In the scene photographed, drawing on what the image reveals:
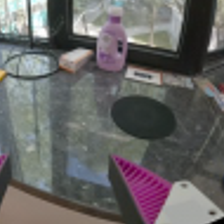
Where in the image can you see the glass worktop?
[55, 121]

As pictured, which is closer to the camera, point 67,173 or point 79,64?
point 67,173

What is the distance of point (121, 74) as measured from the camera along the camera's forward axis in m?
0.870

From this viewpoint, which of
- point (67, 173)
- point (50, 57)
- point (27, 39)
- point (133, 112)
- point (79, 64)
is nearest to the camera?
point (67, 173)

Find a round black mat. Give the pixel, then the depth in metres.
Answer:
[144, 116], 0.665 metres

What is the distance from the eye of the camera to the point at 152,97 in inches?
29.88

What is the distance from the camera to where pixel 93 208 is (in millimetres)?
398

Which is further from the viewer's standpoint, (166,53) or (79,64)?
(166,53)

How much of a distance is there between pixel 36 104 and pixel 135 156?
0.348 m

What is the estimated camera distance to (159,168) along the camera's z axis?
50.7 centimetres

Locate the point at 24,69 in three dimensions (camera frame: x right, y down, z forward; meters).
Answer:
(-0.364, -0.176, 0.800)

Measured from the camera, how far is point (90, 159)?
1.647 feet

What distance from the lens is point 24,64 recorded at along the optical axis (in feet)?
2.724

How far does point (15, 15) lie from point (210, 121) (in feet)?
3.535

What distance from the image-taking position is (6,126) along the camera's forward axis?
53.1cm

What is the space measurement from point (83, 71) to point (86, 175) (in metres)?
0.504

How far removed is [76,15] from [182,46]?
522 mm

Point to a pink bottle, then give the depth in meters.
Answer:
[112, 43], 0.809 meters

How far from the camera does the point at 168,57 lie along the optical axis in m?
0.912

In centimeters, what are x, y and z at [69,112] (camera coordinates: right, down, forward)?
(-13.0, 0.1, 63.0)
